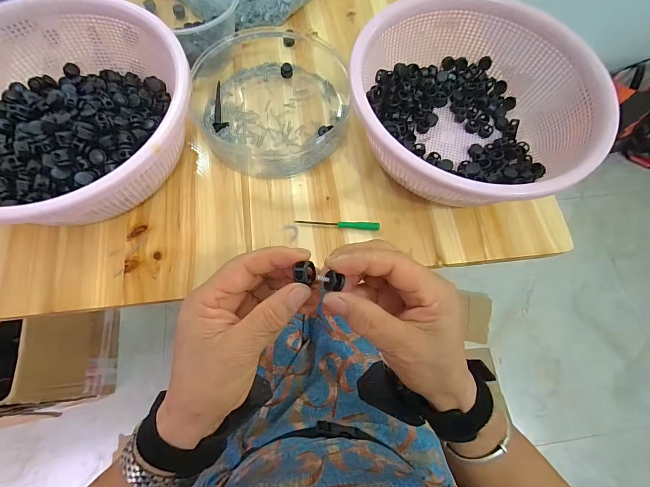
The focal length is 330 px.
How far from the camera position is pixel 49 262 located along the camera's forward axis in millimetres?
372

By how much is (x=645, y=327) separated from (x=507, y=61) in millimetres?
1073

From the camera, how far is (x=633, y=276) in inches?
51.59

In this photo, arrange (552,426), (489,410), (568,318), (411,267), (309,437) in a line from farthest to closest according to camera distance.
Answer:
(568,318), (552,426), (309,437), (489,410), (411,267)

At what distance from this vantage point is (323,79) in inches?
18.82

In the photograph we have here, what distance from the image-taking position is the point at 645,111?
1220mm

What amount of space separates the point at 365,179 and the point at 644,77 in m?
1.418

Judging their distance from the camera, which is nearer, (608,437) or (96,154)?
(96,154)

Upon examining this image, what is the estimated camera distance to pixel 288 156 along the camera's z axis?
0.424 meters

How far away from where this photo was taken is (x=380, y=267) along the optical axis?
21.3 cm

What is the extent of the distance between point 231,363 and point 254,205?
0.770 feet

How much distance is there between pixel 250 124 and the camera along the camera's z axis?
0.441m

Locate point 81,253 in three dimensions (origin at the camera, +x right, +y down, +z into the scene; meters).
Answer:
(-0.275, 0.012, 0.375)

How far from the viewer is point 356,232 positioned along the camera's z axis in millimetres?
395

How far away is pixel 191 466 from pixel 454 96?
50.8 cm

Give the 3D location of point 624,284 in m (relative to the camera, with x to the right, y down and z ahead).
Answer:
(1.157, 0.159, 1.283)

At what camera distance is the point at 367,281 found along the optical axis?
0.254 meters

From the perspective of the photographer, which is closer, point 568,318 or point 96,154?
point 96,154

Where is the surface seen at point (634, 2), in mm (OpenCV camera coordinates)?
(962, -750, 1032)

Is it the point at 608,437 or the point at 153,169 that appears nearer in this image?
the point at 153,169

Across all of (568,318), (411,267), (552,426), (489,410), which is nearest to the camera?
(411,267)

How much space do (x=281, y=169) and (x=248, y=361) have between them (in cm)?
27.0

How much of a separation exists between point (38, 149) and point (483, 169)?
0.489m
